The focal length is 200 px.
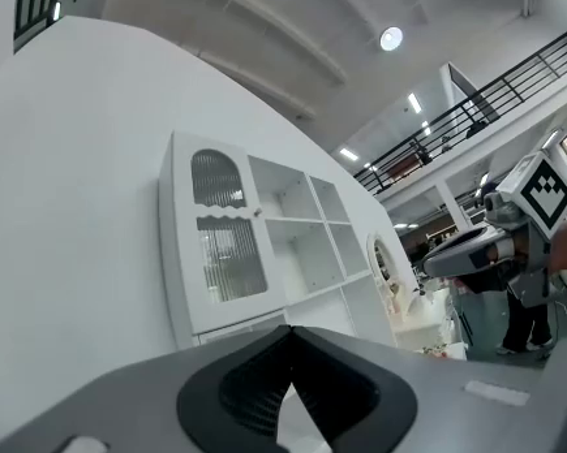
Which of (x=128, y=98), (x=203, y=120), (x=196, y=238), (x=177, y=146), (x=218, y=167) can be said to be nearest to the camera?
(x=196, y=238)

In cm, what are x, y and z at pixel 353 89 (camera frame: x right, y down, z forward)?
(177.6, -355.6, 434.2)

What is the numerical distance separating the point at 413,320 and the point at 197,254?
1.592 m

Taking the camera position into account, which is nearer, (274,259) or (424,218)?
(274,259)

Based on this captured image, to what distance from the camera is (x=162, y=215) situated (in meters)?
0.622

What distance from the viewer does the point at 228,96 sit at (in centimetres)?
134.1

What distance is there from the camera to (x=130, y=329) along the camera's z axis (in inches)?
18.23

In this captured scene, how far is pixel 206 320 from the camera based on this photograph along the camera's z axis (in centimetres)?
40.7

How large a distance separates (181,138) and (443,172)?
4.701m

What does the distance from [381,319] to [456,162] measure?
423.0 cm

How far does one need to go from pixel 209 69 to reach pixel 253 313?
1.850 meters

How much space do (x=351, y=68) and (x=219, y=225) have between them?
18.015 feet

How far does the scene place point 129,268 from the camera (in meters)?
0.539

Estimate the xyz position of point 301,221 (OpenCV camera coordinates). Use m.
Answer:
(0.077, -0.020, 0.829)

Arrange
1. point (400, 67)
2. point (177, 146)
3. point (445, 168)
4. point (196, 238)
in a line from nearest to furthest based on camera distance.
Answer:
point (196, 238), point (177, 146), point (445, 168), point (400, 67)

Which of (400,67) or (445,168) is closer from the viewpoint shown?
(445,168)

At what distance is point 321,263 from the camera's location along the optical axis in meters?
0.940

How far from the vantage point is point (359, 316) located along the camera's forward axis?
42.00 inches

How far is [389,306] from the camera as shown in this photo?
1.408m

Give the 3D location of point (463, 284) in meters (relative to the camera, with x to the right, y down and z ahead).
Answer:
(0.243, 0.076, 0.202)

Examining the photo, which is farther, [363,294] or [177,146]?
[363,294]

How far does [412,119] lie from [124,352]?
24.807ft

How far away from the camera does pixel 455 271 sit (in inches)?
6.79
